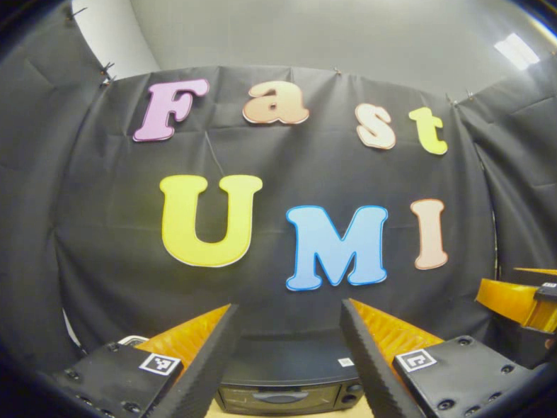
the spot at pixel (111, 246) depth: 658 millimetres
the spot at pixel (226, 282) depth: 685 millimetres
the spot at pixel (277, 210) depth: 745 millimetres
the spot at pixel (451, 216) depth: 787 millimetres
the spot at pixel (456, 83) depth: 1437 millimetres
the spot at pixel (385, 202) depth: 774 millimetres
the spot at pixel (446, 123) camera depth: 896 millimetres
